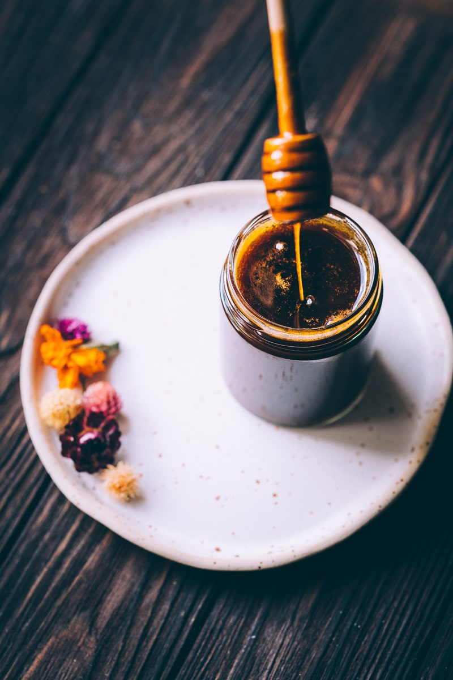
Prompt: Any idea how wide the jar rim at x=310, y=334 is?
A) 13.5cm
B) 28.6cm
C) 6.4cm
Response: C

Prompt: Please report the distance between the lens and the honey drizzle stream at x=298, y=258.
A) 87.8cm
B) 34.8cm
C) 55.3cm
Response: B

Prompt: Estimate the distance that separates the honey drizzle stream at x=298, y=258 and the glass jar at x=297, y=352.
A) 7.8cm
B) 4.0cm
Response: B

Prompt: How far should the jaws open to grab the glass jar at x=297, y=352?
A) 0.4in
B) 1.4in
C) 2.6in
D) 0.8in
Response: C

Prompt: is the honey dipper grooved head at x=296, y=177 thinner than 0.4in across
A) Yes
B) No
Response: B

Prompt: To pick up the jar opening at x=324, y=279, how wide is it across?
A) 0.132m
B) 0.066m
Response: B

